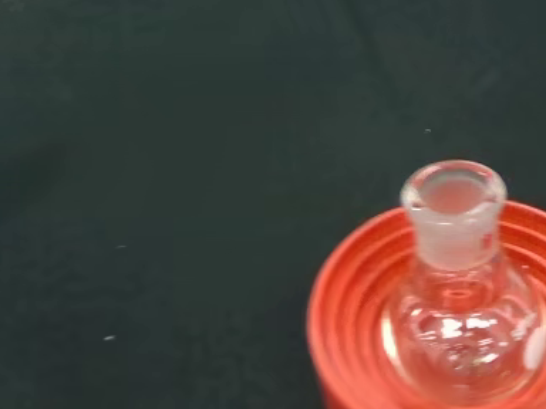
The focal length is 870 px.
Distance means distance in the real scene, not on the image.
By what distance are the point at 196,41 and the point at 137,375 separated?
0.675 feet

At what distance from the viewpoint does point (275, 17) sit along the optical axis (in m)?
0.47

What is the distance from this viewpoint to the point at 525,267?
276mm

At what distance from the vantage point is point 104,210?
0.39m

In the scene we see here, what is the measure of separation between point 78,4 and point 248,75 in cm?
13.3

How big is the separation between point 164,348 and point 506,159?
16.4 centimetres

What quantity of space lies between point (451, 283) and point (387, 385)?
38 millimetres

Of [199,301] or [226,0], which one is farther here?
[226,0]

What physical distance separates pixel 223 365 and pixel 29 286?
9.9 cm

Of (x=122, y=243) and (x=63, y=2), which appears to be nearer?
(x=122, y=243)

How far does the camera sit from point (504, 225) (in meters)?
0.28

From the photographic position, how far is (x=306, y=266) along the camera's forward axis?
1.151 feet

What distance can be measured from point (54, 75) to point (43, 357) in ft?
0.60

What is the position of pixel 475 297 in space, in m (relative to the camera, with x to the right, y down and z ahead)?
(0.058, 0.027, 0.250)

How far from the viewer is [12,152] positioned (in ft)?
1.41

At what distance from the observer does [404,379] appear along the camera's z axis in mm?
260

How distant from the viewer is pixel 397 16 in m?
0.45

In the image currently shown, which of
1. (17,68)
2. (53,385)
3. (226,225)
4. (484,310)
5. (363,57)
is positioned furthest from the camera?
(17,68)

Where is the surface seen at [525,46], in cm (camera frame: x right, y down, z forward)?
(12.1, -7.6, 41.9)

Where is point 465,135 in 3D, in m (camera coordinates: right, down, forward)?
(0.085, -0.031, 0.386)

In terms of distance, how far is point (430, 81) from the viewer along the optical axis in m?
0.41

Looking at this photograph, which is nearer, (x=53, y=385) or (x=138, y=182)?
(x=53, y=385)

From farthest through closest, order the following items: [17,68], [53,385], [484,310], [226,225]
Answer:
[17,68]
[226,225]
[53,385]
[484,310]
